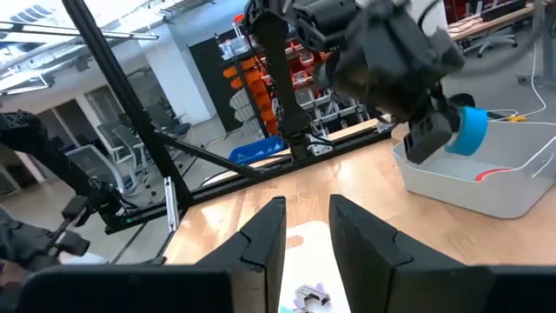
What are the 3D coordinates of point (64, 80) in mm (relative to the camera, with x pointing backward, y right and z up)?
(-4575, -3522, 1293)

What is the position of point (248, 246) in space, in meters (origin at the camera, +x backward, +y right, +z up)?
(-0.065, -0.007, -0.020)

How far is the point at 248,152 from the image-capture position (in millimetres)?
2893

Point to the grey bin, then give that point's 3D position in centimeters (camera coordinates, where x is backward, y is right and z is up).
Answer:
(512,196), at (-35.8, 30.2, -4.8)

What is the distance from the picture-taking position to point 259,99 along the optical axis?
2.824 m

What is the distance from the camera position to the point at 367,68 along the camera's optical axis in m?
0.275

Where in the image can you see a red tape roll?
[481,176]

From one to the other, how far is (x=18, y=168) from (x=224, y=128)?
3381 mm

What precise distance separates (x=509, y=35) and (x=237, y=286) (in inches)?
219.16

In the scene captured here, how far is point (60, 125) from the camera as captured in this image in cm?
464.2

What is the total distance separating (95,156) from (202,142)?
6.783 feet

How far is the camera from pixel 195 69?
5.143 m

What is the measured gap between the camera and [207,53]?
4.915m

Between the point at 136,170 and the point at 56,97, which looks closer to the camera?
the point at 136,170

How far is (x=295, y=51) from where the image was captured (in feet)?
7.584

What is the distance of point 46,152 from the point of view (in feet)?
2.246

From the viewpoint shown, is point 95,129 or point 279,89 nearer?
point 279,89

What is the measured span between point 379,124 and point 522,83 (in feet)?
10.161

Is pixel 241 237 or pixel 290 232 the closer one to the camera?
pixel 241 237
